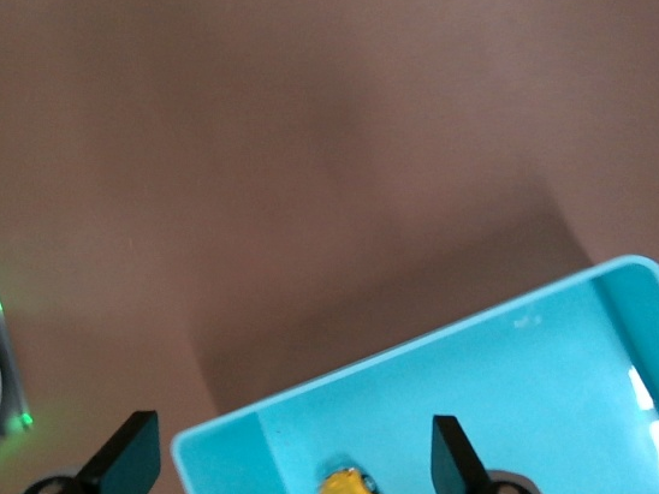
the surface at (624,43) depth estimate = 32.0 cm.
farthest of the surface at (488,204) and the surface at (180,88) = The surface at (180,88).
the surface at (170,179) distance from lens = 44.4 cm.
the surface at (72,198) depth = 48.5 cm.
the surface at (118,422) distance from viewpoint = 46.4 cm.
camera-to-surface at (191,362) distance = 43.6 cm.
